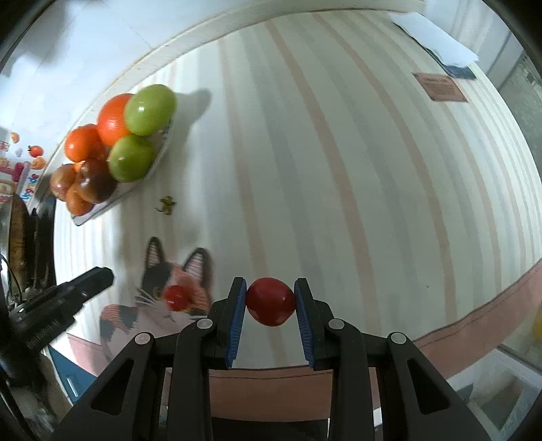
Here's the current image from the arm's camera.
(1) From where this photo was taken, how far away is the cat-shaped mat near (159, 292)?
Solution: Approx. 8.0 inches.
(2) How wide must the gripper open to fit around the small red fruit?
Solution: Approx. 1.1 inches.
(3) which of the small red fruit and the small dried leaf scrap does the camera see from farther away
Solution: The small dried leaf scrap.
